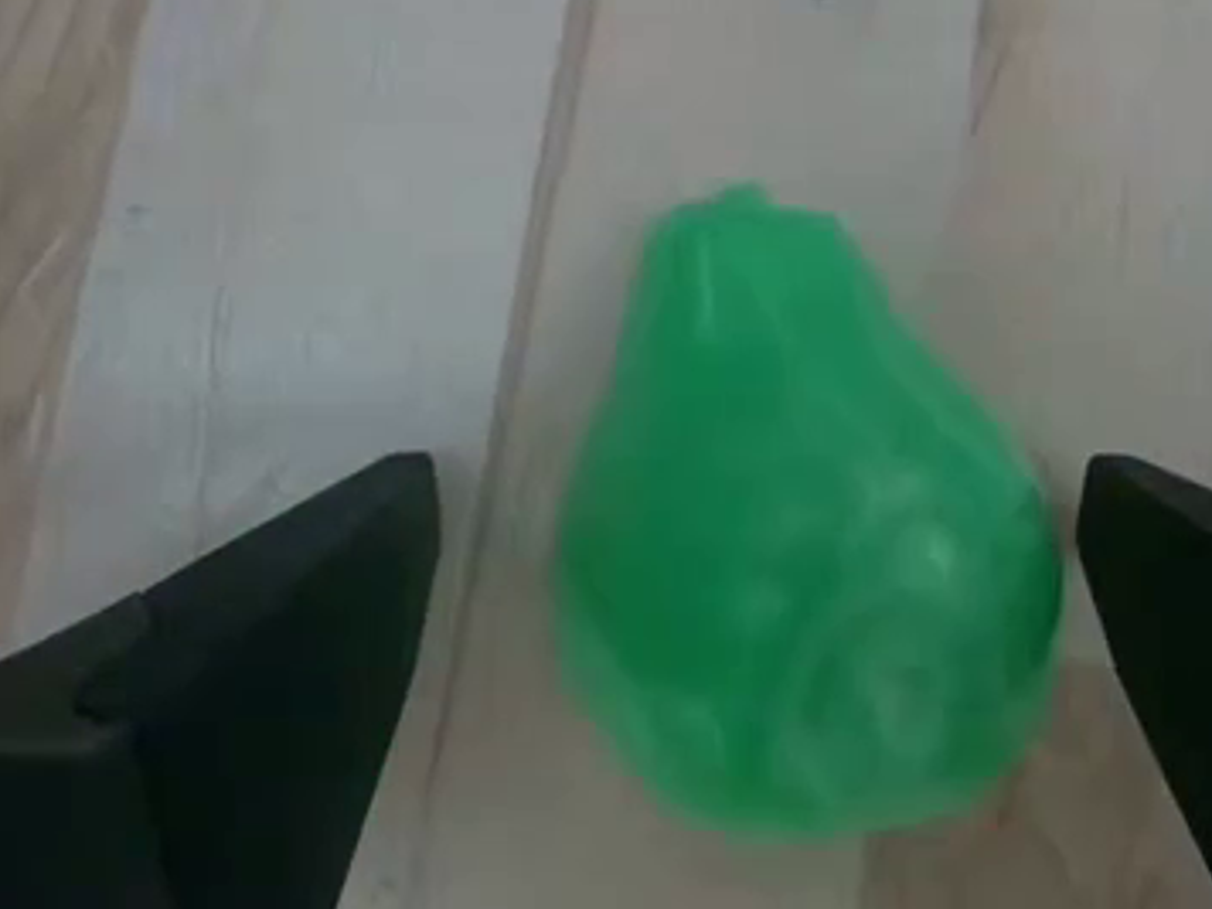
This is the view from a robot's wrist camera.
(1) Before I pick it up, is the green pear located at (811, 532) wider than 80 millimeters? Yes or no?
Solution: no
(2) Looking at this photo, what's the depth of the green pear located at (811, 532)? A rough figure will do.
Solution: 9 centimeters
